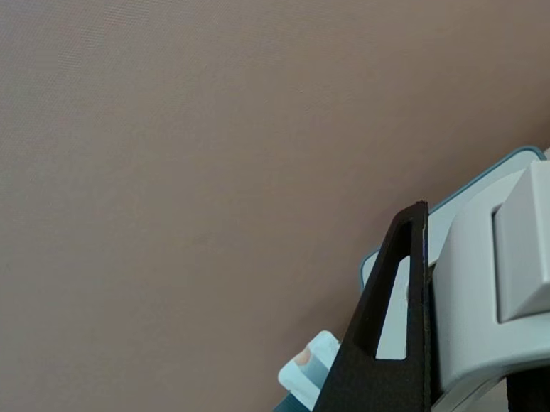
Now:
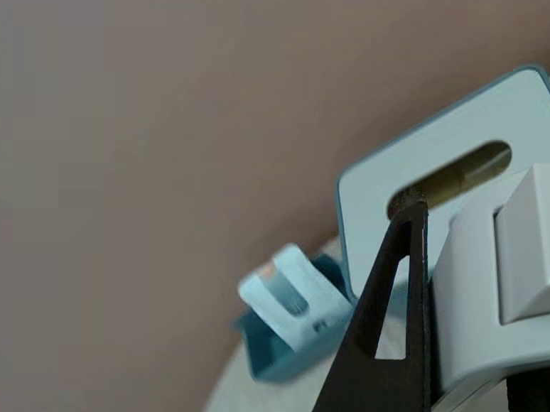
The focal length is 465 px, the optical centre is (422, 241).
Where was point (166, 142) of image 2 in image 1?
[205, 251]
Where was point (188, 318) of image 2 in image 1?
[233, 405]
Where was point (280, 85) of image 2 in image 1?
[301, 190]
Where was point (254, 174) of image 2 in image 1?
[284, 268]
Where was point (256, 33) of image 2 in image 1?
[276, 150]
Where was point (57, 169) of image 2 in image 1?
[113, 286]
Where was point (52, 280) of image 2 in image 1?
[110, 382]
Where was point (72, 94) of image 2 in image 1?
[124, 223]
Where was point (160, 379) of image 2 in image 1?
out of view
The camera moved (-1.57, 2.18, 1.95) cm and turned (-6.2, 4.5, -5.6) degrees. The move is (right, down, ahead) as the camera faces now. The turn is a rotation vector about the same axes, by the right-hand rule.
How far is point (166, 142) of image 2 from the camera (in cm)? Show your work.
Same point in image 1: (205, 251)
Lens distortion: small
Corrected for the turn = (205, 251) rotated by (6.2, -4.5, 5.6) degrees = (160, 176)
Shift in y = 176 - 142 = 34 px
Pixels from centre = 176 - 241 = -65 px
Depth = (focal length × move down - pixels from centre × move ahead) / shift = (465 × 2.18 - (-65) × 1.95) / 34 = (1013.7 - (-126.75)) / 34 = 1140.45 / 34 = 33.5 cm
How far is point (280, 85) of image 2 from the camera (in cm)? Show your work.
Same point in image 1: (301, 190)
Lens distortion: small
Corrected for the turn = (301, 190) rotated by (6.2, -4.5, 5.6) degrees = (267, 122)
Shift in y = 122 - 85 = 37 px
Pixels from centre = 122 - 241 = -119 px
Depth = (focal length × move down - pixels from centre × move ahead) / shift = (465 × 2.18 - (-119) × 1.95) / 37 = (1013.7 - (-232.05)) / 37 = 1245.75 / 37 = 33.7 cm
